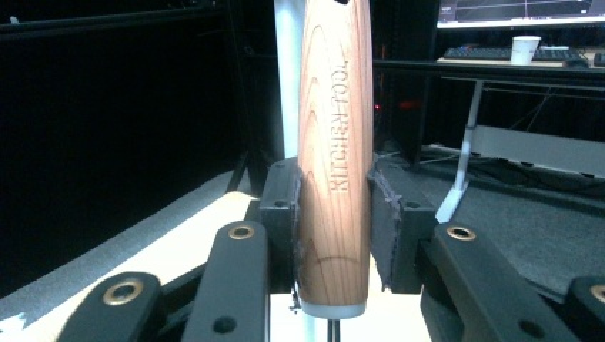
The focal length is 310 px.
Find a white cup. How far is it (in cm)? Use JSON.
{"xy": [524, 42], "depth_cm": 99.0}
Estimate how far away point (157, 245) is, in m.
0.600
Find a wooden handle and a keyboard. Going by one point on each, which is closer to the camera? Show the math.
Wooden handle: at (334, 124), depth ~ 9.3 cm
Keyboard: at (480, 53), depth ~ 119.9 cm
Compare the depths: 9.3 < 119.9
Closer: wooden handle
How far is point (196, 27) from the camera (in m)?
1.420
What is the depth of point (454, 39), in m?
1.636
